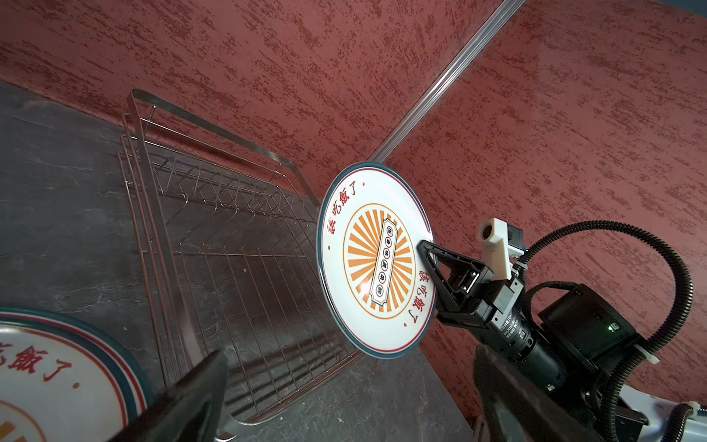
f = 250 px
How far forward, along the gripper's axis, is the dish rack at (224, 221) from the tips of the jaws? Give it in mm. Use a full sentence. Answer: The dish rack lies ahead of the gripper tips, along the gripper axis, by 341 mm.
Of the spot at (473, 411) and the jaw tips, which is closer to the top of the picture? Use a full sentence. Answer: The jaw tips are closer to the top edge than the spot at (473, 411).
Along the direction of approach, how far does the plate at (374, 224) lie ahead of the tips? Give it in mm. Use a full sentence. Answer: Depth-wise, along the approach, the plate at (374, 224) lies in front of the fingers by 172 mm.
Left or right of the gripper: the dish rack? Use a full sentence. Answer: To line up with the dish rack, the gripper must shift left.
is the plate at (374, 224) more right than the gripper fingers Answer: Yes
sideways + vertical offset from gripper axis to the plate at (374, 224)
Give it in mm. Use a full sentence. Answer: The sideways and vertical offset from the gripper's axis to the plate at (374, 224) is 28 mm right and 35 mm down.
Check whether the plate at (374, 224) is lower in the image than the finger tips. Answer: No.
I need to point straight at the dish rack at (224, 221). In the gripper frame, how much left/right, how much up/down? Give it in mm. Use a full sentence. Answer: The sideways and vertical offset from the gripper's axis to the dish rack at (224, 221) is 222 mm left and 117 mm down.
